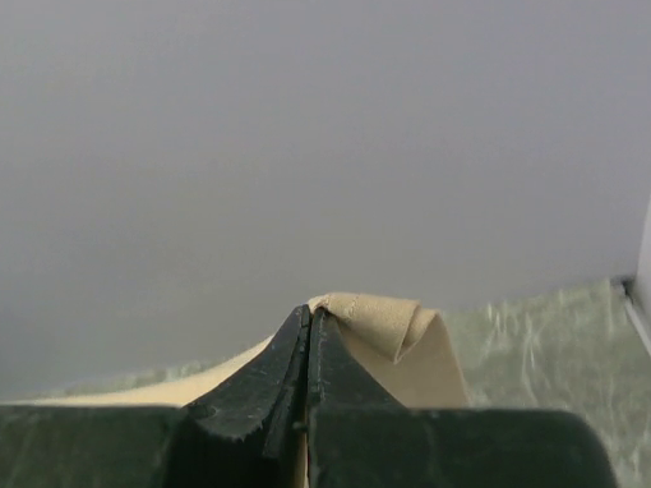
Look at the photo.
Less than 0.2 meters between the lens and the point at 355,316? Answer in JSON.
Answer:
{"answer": true}
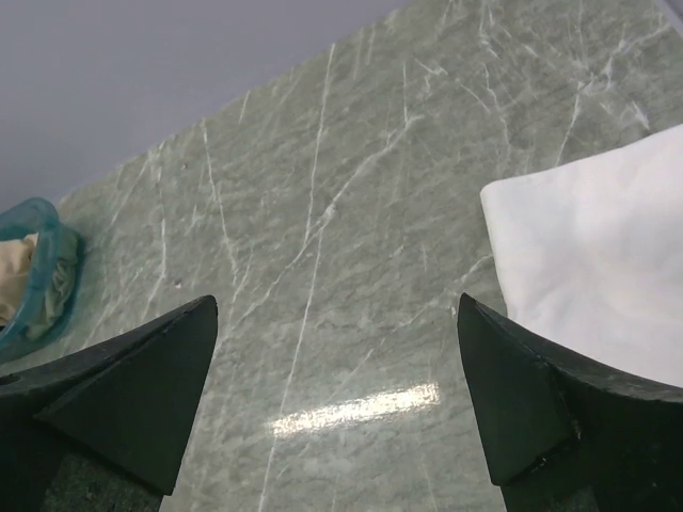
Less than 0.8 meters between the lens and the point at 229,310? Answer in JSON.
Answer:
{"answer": true}
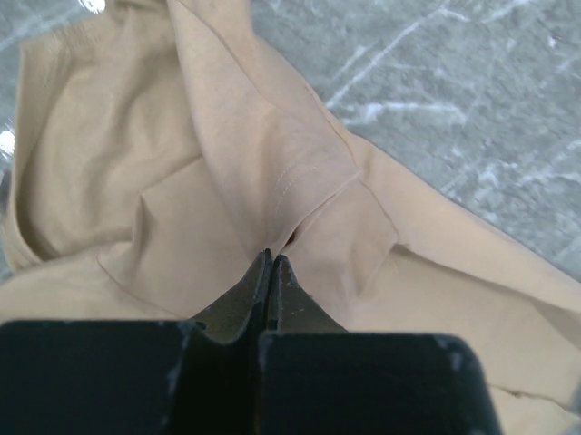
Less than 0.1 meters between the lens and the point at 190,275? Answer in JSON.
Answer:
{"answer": false}
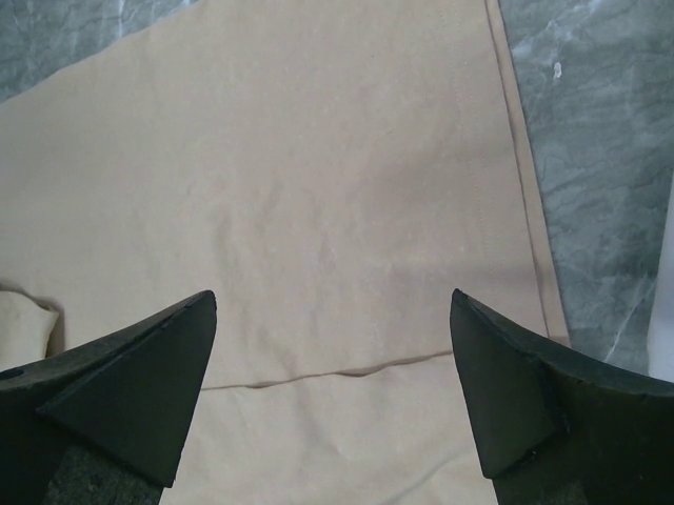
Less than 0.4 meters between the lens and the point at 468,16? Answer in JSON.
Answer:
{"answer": true}
